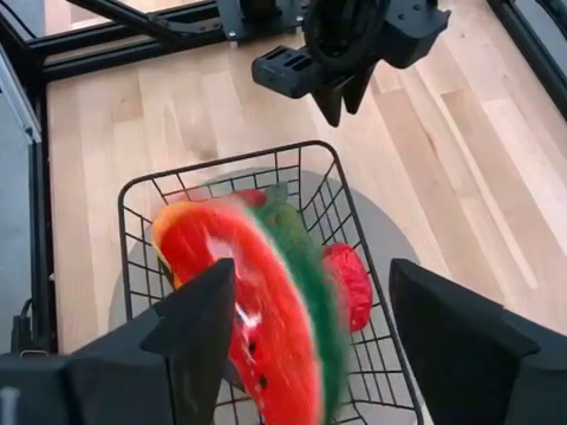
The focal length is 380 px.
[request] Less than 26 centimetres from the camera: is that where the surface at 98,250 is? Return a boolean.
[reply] false
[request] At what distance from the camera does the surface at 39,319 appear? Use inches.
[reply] The surface at 39,319 sits about 17.8 inches away.
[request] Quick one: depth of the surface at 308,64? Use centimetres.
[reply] It's 31.1 centimetres away.
